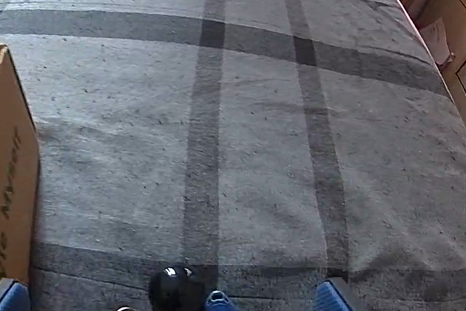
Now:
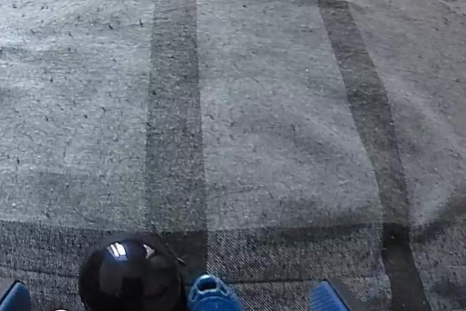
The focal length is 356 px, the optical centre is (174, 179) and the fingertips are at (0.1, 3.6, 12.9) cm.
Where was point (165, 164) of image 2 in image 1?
[195, 223]
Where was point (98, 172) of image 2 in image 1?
[153, 224]
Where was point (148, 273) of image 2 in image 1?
[187, 287]
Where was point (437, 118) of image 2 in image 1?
[379, 199]
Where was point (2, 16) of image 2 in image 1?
[77, 98]
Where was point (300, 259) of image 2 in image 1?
[273, 286]
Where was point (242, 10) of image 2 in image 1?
[250, 116]
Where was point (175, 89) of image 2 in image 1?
[203, 174]
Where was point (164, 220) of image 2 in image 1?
[193, 257]
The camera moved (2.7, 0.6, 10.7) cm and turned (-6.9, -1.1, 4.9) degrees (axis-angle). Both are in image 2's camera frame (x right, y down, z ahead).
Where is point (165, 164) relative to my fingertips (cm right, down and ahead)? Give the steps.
In image 1: (195, 223)
Lens distortion: small
Corrected for the turn = (195, 223) rotated by (6.9, 1.1, -4.9) degrees = (204, 178)
Disparity in x = 204 - 165 = 39 px
Pixels from centre = 204 - 174 = 30 px
Depth = (focal length * move right - pixels from centre * move ahead) / disparity = (356 * 2.7 - 30 * 10.7) / 39 = (961.2 - 321) / 39 = 640.2 / 39 = 16.4 cm
Right of the camera = (x - centre x) * depth / focal length = (165 - 174) * 16.4 / 356 = -0.4 cm
Down from the camera = (y - centre y) * depth / focal length = (164 - 179) * 16.4 / 356 = -0.7 cm
From the fingertips = (right, down, depth) - fingertips = (-0.4, -0.7, 16.4) - (0.1, 3.6, 12.9) = (-0.5, -4.3, 3.5) cm
Would closing now pinch that exact spot? no
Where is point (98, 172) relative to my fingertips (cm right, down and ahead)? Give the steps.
In image 1: (153, 224)
Lens distortion: small
Corrected for the turn = (153, 224) rotated by (6.9, 1.1, -4.9) degrees = (162, 182)
Disparity in x = 162 - 98 = 64 px
Pixels from centre = 162 - 174 = -12 px
Depth = (focal length * move right - pixels from centre * move ahead) / disparity = (356 * 2.7 - (-12) * 10.7) / 64 = (961.2 - (-128.4)) / 64 = 1089.6 / 64 = 17.0 cm
Right of the camera = (x - centre x) * depth / focal length = (98 - 174) * 17.0 / 356 = -3.6 cm
Down from the camera = (y - centre y) * depth / focal length = (172 - 179) * 17.0 / 356 = -0.3 cm
From the fingertips = (right, down, depth) - fingertips = (-3.6, -0.3, 17.0) - (0.1, 3.6, 12.9) = (-3.7, -3.9, 4.1) cm
Would closing now pinch that exact spot? no
